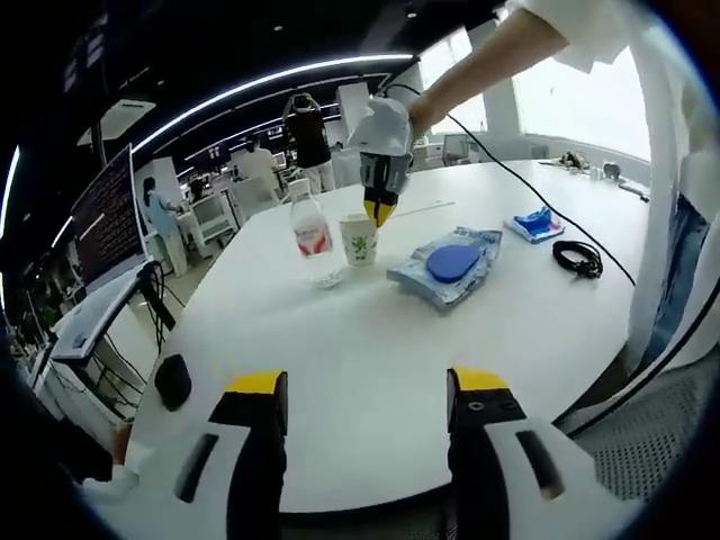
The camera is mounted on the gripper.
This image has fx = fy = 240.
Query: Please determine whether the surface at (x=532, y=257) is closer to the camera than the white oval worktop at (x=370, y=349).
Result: nope
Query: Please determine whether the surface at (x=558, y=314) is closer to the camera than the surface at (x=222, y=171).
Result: yep
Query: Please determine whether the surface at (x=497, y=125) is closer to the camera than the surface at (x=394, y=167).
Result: nope
